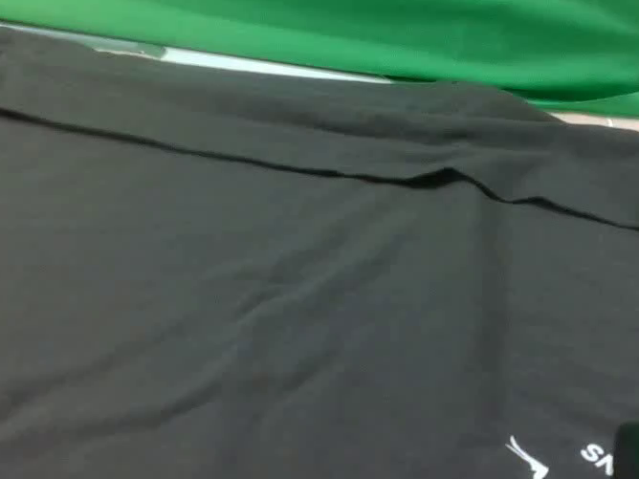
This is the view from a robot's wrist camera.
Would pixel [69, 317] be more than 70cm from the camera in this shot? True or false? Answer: False.
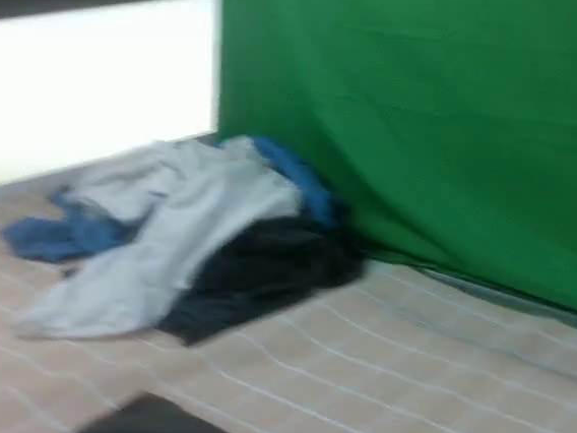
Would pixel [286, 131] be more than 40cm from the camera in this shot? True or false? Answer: True.
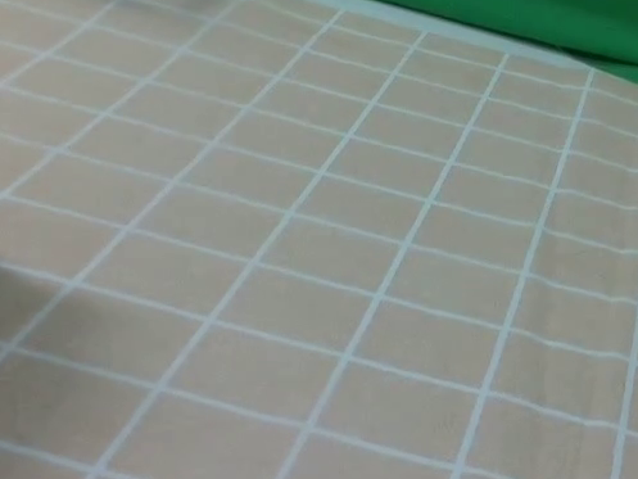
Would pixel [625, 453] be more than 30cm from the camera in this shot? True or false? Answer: True.
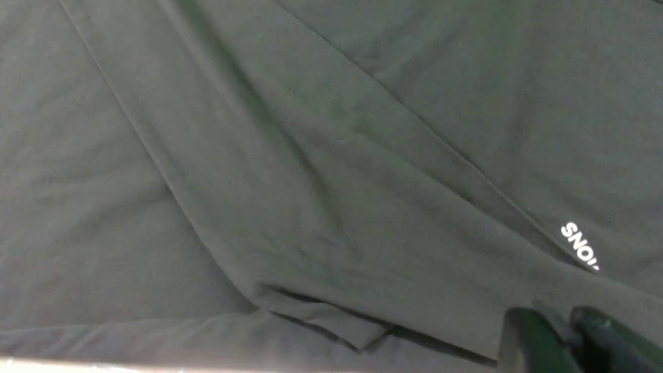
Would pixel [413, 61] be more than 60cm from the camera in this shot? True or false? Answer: False.
